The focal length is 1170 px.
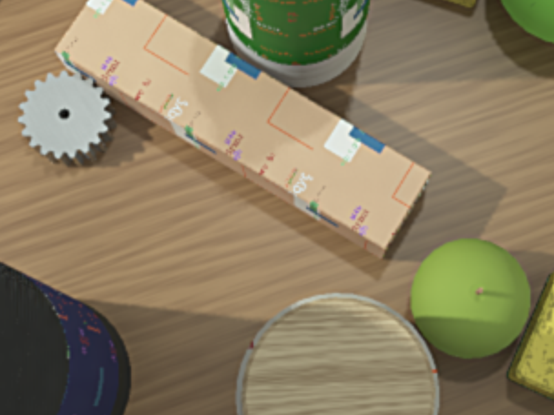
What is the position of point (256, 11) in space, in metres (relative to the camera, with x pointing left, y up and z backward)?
(0.009, 0.088, -0.531)

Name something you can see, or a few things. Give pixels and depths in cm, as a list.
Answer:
- box [243,117]: 59.6 cm
- gear [68,119]: 61.6 cm
- jar [338,395]: 48.3 cm

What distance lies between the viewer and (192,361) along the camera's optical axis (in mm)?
613

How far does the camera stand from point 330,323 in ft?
1.601

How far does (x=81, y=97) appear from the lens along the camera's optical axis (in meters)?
0.618

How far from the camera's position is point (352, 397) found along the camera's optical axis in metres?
0.482

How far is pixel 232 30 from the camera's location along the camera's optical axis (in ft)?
1.974

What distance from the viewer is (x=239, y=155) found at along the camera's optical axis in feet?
1.944

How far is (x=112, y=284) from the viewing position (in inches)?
24.48

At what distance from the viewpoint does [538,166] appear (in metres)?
0.625
